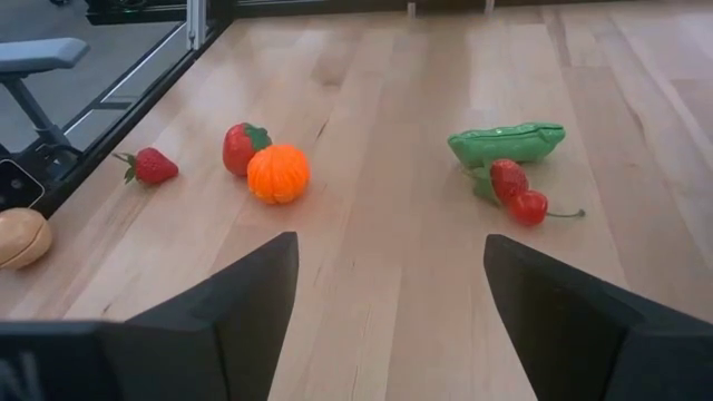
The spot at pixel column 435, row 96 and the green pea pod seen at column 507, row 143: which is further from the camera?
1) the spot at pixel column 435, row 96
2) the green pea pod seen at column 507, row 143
1
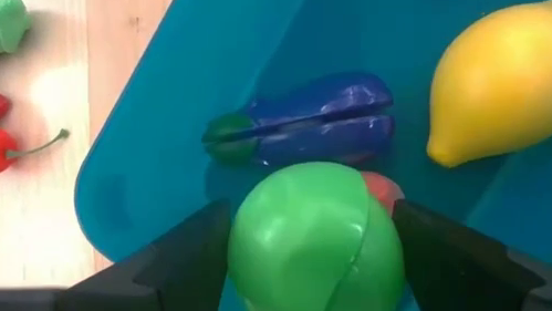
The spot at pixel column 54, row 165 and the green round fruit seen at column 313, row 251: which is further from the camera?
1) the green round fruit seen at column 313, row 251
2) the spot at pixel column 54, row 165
2
